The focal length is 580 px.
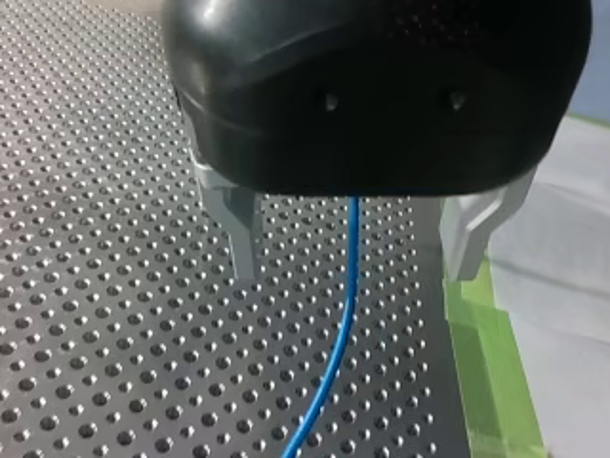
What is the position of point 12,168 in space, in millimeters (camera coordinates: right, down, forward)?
(-225, -46, 451)

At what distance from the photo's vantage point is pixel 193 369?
1.130 feet

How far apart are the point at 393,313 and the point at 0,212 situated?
0.943 ft

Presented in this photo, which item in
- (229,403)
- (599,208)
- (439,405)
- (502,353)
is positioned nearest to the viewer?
(229,403)

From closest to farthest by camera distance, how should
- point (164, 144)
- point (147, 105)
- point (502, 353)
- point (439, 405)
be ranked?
point (439, 405) → point (502, 353) → point (164, 144) → point (147, 105)

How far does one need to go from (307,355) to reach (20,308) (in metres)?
0.180

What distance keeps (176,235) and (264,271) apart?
0.234 feet

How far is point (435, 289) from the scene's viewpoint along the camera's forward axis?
449 mm

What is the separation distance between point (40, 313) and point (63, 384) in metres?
0.054

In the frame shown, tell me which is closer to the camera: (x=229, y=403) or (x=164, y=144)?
(x=229, y=403)

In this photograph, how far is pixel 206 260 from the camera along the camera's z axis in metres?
0.418

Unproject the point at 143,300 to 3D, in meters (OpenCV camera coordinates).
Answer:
(-0.107, 0.048, 0.384)

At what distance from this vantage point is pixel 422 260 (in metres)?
0.472

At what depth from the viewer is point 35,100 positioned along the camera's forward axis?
0.533 metres

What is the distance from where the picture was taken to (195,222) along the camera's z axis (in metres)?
0.448

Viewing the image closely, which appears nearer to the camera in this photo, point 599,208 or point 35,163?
point 35,163

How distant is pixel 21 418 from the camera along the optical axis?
0.983 ft

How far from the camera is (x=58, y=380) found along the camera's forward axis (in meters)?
0.321

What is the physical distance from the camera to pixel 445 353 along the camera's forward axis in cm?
39.8

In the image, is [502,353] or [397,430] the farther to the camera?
[502,353]

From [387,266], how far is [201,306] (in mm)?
154

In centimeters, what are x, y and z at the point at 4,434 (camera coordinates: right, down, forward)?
(-15.1, 10.3, 29.1)

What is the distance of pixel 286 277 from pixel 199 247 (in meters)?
0.069
